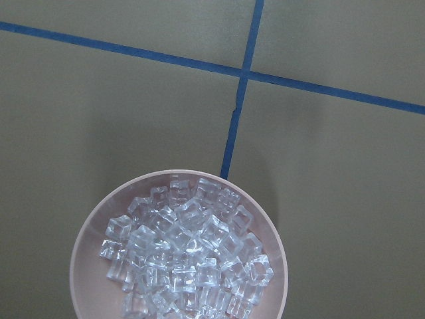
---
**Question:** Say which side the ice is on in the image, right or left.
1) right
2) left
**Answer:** 2) left

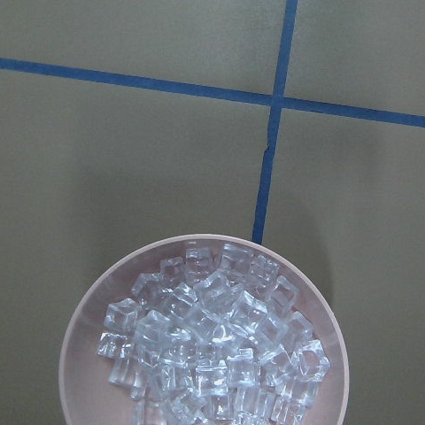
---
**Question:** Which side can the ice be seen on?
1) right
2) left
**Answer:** 2) left

